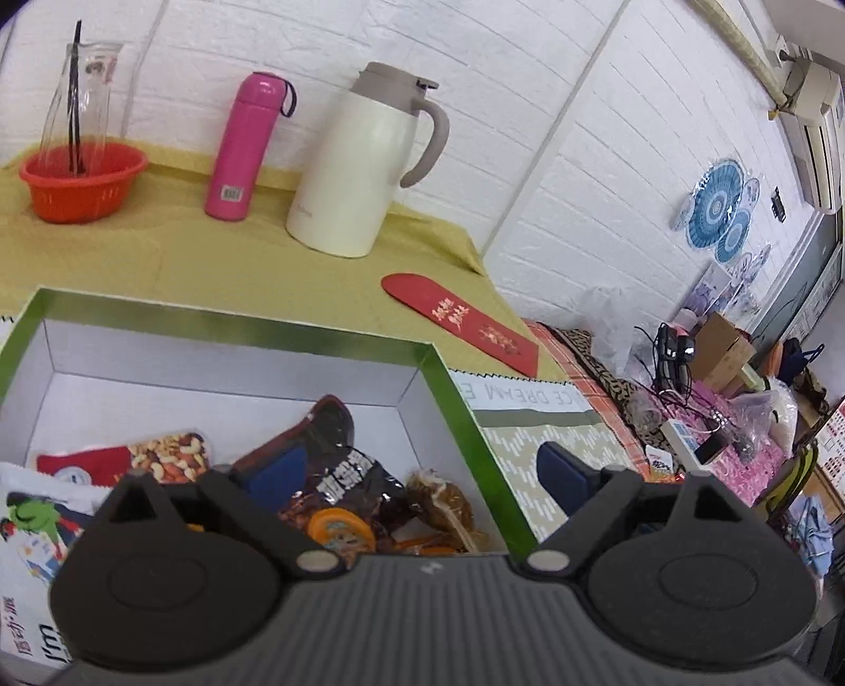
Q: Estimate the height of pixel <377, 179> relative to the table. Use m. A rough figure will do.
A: 0.11 metres
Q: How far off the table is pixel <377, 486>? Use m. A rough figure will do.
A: 0.03 metres
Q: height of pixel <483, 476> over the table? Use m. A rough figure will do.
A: 0.06 metres
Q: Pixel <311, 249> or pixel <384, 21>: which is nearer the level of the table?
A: pixel <311, 249>
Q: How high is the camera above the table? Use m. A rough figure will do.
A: 0.21 metres
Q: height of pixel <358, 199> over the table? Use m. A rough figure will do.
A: 0.08 metres
